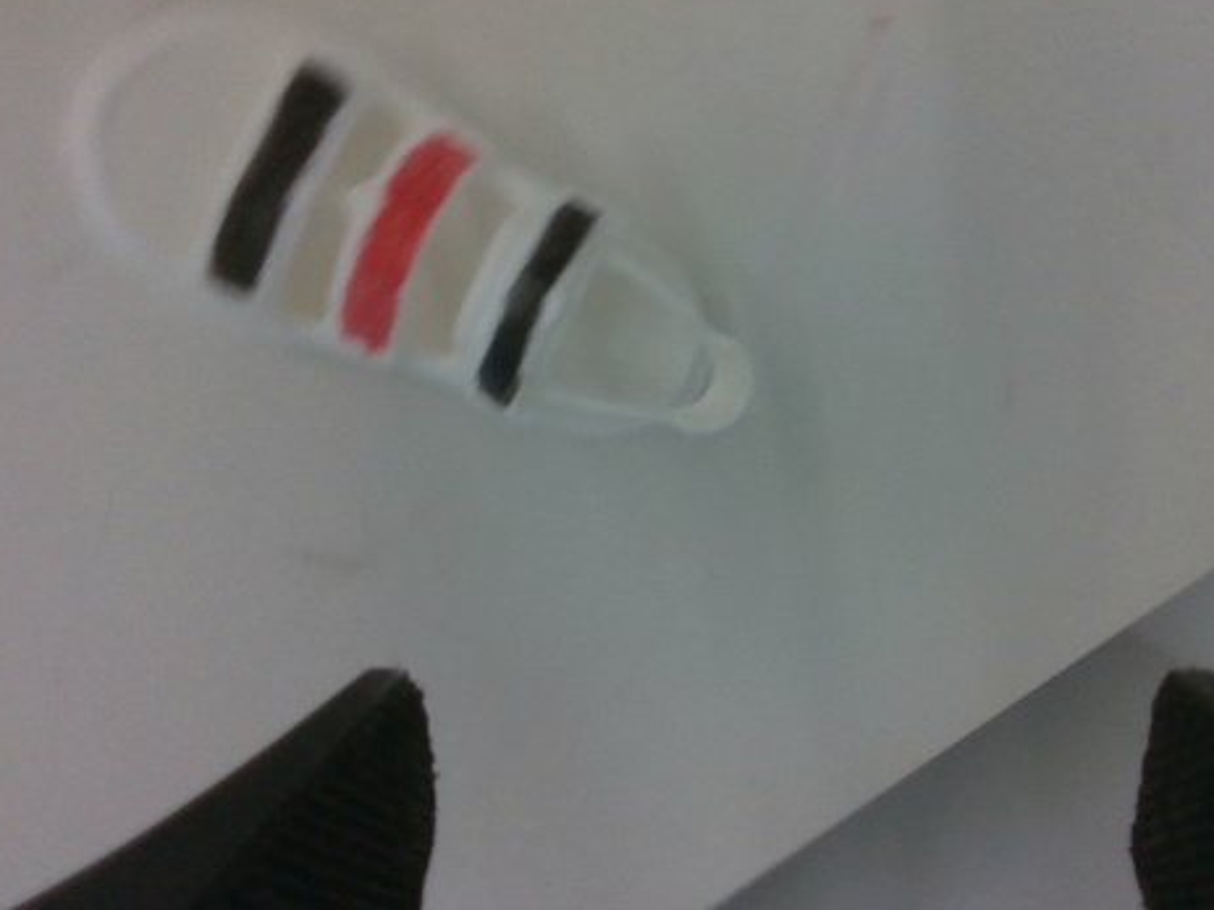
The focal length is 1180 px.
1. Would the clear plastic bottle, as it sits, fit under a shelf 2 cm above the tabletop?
no
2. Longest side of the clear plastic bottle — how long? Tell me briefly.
It's 13.7 cm long.
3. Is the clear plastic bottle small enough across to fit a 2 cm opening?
no
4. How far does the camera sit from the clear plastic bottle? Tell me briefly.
It's roughly 19.5 cm from the lens.
